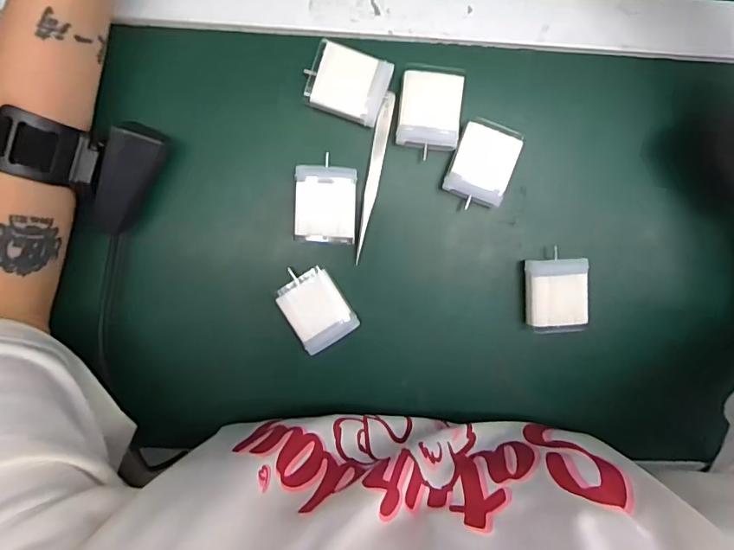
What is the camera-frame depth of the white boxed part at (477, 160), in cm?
34.2
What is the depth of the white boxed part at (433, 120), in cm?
33.5
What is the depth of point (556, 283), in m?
0.342
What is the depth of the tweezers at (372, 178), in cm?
34.2
